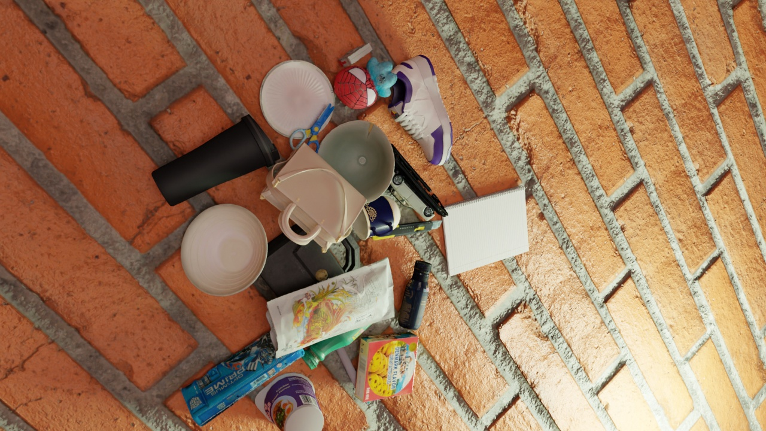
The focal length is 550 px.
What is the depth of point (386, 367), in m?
1.258
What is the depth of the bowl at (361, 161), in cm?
116.0
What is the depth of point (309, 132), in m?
1.117
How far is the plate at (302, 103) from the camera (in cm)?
111.4
